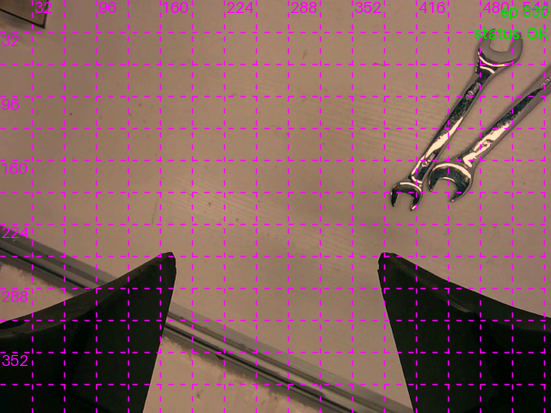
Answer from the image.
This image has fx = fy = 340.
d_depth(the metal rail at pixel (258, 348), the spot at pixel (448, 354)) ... 24.3 cm
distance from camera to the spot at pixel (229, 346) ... 34.1 cm
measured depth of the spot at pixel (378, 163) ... 27.9 cm
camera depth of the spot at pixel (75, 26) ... 34.3 cm
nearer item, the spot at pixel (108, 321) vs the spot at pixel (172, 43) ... The spot at pixel (108, 321)
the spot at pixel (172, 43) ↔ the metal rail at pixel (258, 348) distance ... 30.5 cm
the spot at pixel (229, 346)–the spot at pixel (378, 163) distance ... 22.9 cm
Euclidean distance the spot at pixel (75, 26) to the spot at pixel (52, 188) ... 17.5 cm
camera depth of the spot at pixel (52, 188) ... 37.8 cm
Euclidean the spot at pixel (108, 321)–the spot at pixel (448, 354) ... 9.1 cm
